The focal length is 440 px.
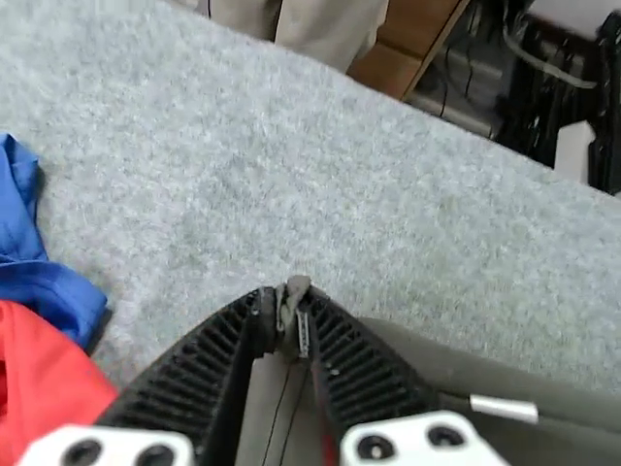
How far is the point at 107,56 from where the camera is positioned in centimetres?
31.4

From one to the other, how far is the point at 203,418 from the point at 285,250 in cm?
20.0

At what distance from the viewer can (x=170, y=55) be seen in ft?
1.05

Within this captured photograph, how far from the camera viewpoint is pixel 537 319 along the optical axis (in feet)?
0.92

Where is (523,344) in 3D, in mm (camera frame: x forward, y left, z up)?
(274, -138, -72)

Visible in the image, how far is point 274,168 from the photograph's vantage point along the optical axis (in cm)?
29.6

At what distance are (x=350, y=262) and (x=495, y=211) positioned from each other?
0.11 metres

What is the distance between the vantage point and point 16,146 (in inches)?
11.01

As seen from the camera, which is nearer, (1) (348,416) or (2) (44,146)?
(1) (348,416)

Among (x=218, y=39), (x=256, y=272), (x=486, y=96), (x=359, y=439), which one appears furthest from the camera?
(x=486, y=96)

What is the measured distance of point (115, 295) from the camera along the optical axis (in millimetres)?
258

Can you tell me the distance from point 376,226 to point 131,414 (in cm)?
22.9

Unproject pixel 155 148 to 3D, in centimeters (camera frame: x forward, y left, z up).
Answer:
(29.1, 9.5, 5.2)

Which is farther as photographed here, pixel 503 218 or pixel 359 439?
pixel 503 218

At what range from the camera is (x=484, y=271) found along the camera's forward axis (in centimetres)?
28.7

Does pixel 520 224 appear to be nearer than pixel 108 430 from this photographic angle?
No

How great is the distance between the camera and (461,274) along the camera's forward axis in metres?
0.28

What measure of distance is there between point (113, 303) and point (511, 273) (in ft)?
0.81

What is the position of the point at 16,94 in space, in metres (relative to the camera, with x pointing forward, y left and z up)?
(0.297, 0.191, 0.089)

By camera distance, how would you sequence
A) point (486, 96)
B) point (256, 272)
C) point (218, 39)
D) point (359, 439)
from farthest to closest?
point (486, 96) → point (218, 39) → point (256, 272) → point (359, 439)

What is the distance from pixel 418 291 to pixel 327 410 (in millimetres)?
208

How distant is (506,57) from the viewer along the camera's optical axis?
123.9cm
